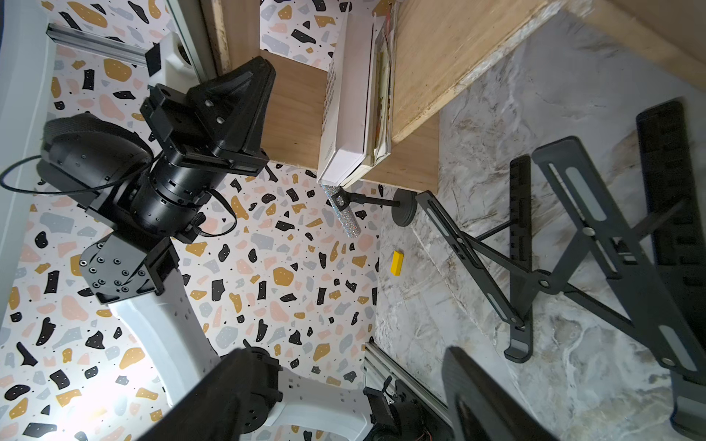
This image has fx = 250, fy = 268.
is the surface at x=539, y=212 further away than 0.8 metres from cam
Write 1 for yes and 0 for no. 0
